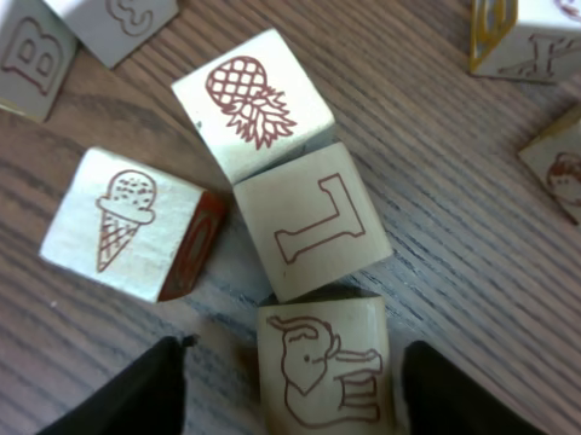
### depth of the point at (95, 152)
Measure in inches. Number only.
3.7

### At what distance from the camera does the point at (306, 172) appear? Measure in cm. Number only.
9.3

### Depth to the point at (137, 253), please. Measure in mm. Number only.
91

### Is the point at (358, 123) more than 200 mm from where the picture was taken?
no

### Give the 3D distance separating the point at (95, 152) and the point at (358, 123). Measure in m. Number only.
0.077

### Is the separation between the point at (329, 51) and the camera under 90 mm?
no

